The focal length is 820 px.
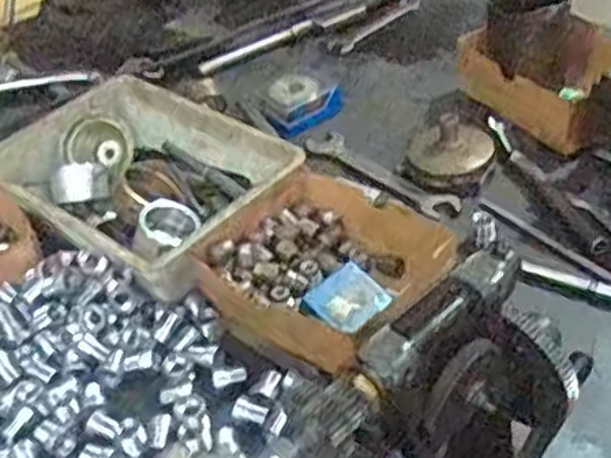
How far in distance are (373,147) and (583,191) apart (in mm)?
200

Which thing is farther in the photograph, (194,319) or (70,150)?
(70,150)

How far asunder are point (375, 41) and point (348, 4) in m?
0.07

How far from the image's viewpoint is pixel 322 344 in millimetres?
551

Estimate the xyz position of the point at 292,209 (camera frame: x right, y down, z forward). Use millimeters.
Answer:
(-11, -16, 668)

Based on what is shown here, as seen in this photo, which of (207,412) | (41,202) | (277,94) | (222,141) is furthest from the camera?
(277,94)

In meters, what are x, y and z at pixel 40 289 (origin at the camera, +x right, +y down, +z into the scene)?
(-0.203, 0.047, 0.628)

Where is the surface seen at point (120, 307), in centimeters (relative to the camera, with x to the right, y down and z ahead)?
(-13.9, 5.9, 61.5)

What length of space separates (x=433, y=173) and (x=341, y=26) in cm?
31.8

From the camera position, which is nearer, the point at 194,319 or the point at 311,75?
the point at 194,319

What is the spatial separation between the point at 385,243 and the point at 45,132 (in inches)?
13.32

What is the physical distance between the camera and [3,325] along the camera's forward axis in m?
0.61

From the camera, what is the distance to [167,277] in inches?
23.63

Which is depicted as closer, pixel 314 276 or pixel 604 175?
pixel 314 276

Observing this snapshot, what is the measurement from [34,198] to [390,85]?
0.40 metres

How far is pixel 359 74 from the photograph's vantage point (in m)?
0.89

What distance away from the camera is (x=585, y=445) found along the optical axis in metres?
0.51

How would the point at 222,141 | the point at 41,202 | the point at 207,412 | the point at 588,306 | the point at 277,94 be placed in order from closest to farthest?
the point at 207,412, the point at 588,306, the point at 41,202, the point at 222,141, the point at 277,94

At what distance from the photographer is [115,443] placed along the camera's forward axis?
524 millimetres

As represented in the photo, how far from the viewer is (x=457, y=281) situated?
381mm

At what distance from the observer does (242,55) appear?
3.053 feet

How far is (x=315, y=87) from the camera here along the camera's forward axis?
834 mm

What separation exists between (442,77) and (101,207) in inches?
15.58
